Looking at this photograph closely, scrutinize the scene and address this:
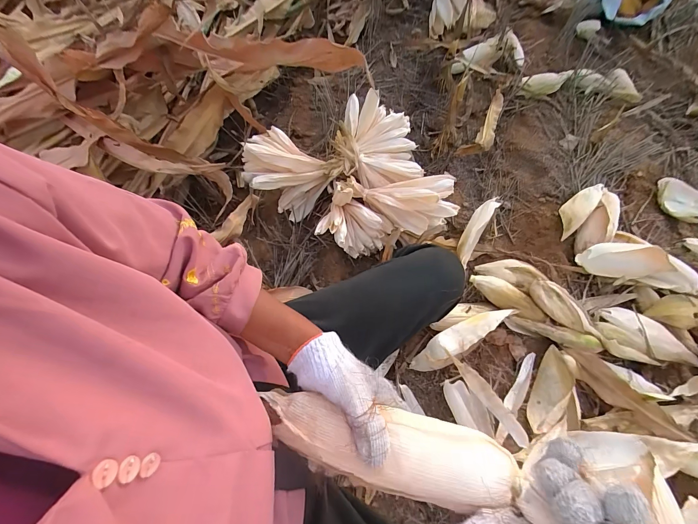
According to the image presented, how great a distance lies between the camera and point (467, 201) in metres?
0.986

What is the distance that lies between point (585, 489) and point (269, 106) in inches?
56.53

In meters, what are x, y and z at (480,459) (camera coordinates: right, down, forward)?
(0.101, 0.152, 0.241)

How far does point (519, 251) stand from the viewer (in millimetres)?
894

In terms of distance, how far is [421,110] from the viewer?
1.213m

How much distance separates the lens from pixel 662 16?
1.503 m

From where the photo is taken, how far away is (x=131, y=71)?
84.7 centimetres

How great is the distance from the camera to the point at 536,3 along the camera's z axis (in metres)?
1.570

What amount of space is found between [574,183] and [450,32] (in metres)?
0.887

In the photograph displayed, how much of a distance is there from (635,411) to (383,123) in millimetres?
911

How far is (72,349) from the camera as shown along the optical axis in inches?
6.23

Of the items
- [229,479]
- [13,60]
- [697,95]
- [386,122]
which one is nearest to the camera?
[229,479]

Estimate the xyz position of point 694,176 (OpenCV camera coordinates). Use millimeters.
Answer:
(1206, -300, 1103)

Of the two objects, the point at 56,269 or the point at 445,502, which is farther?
the point at 445,502

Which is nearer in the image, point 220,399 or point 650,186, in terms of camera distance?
point 220,399

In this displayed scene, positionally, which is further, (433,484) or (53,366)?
(433,484)

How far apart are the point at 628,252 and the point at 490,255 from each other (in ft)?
0.992

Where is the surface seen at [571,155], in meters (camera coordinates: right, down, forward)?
(0.776, -0.372, 1.092)

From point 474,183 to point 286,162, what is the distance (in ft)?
2.000

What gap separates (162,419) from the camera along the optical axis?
7.41 inches

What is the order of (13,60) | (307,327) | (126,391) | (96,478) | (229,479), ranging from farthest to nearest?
(13,60), (307,327), (229,479), (126,391), (96,478)

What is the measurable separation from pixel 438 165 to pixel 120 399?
3.631 ft

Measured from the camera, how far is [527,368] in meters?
0.748
